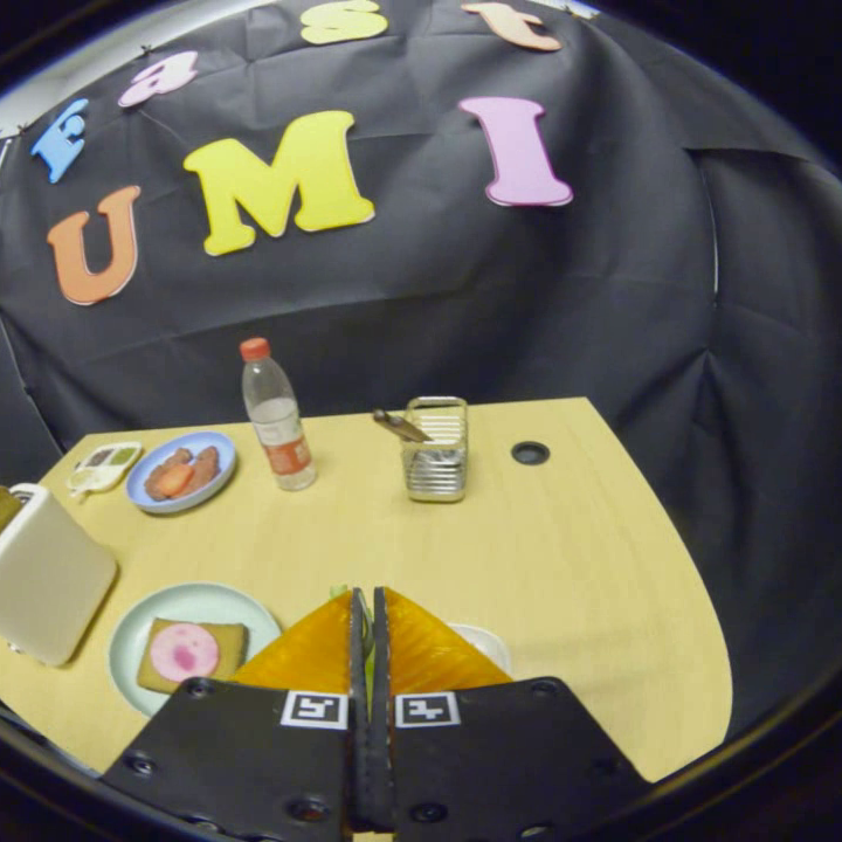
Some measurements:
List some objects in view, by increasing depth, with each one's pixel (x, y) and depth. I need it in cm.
pink ham slice: [179, 651]; 24.9 cm
white bowl: [485, 642]; 26.2 cm
bread slice: [230, 639]; 28.0 cm
light green plate: [216, 602]; 33.4 cm
clear plastic bottle: [270, 402]; 45.1 cm
metal wire basket: [435, 469]; 45.6 cm
yellow letter m: [311, 160]; 53.4 cm
cooked meat piece: [172, 482]; 54.1 cm

